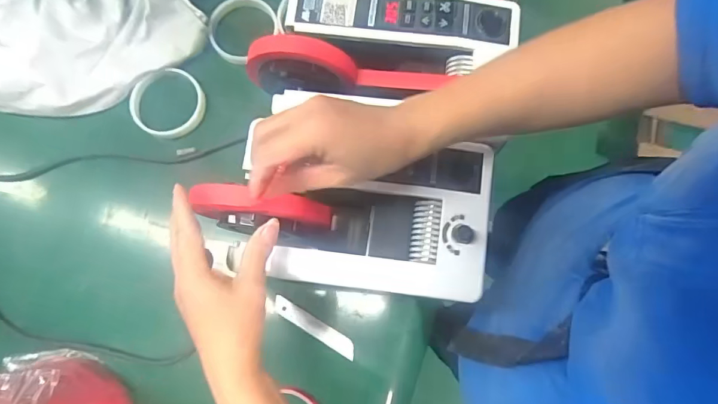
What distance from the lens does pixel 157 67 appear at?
545 millimetres

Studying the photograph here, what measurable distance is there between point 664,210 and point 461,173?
0.157 meters

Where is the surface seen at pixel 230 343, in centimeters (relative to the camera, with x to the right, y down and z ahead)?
(-8.4, 9.2, 29.3)

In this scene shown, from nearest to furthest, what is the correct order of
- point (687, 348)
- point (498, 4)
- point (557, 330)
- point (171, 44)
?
point (687, 348) → point (557, 330) → point (498, 4) → point (171, 44)

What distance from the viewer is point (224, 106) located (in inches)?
21.29

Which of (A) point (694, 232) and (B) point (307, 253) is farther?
(B) point (307, 253)

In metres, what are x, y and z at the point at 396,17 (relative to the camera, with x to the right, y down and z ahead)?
(0.034, -0.164, 0.401)

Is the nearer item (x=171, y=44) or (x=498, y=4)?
(x=498, y=4)

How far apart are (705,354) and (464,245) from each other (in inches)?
7.67

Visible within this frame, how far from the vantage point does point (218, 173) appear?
531mm

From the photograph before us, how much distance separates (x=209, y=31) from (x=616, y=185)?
1.550 ft

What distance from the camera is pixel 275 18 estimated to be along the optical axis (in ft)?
1.811

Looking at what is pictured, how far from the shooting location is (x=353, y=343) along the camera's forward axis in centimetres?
49.7

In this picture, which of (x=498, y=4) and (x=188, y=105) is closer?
(x=498, y=4)

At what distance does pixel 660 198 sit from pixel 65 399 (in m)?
0.507

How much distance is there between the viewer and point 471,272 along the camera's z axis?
1.181 feet

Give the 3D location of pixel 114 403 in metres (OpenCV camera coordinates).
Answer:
(-0.251, 0.207, 0.464)

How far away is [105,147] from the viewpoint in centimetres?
52.8

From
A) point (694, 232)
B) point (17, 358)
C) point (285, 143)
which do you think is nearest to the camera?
point (694, 232)

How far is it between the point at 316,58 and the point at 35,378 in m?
0.327

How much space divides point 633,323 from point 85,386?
0.477 metres

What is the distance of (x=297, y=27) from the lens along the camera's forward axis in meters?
0.404

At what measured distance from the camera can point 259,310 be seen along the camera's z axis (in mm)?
299
